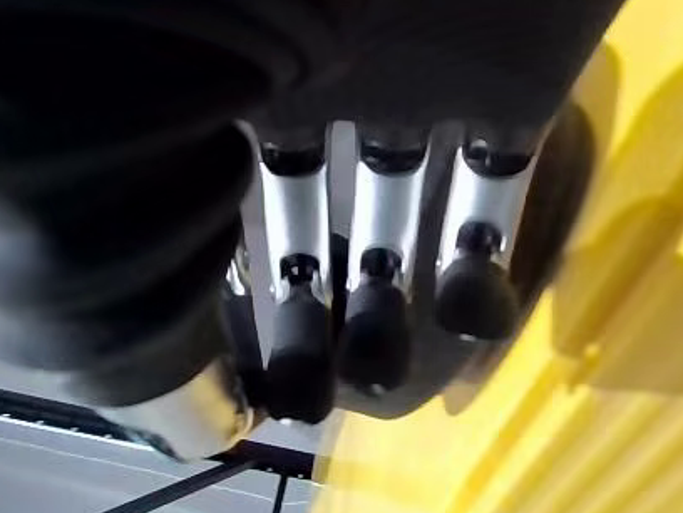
Find the depth of pixel [387, 54]. (Unit: cm) Format: JSON
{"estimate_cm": 8.7}

Find the depth of pixel [647, 57]. (Unit: cm) Format: JSON
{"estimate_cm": 12.6}

Find the depth of pixel [643, 82]. (Unit: cm) Format: JSON
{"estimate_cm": 12.4}

Find the depth of pixel [635, 446]. (Unit: cm) Format: JSON
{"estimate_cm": 10.3}

Find the depth of pixel [410, 25]. (Unit: cm) Format: JSON
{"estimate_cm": 8.4}

